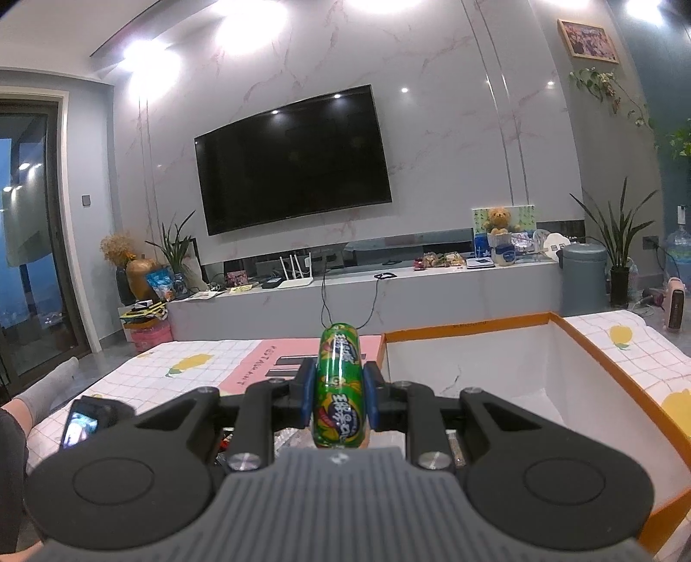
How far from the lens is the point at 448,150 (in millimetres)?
1585

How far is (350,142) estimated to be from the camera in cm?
161.1

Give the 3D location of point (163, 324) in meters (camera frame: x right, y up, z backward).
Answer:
(-1.205, -0.211, -1.962)

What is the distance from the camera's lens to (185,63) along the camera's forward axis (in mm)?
1777

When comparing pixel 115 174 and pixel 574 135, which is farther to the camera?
pixel 115 174

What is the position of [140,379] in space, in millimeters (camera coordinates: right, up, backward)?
(-432, -187, -587)

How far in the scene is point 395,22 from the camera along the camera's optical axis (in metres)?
1.419

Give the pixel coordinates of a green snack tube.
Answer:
[339,384]

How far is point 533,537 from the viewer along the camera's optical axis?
33 mm

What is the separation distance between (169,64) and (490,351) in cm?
280.9

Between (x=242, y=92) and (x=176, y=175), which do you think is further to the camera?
(x=176, y=175)

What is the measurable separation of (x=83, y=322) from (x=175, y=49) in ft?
7.631

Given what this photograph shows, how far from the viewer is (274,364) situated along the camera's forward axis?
59.0 centimetres

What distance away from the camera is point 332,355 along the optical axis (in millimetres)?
141

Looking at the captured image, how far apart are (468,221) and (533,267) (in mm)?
458

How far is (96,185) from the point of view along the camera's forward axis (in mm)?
2097

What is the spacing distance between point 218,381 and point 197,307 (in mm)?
1539

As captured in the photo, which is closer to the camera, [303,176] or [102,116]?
[303,176]
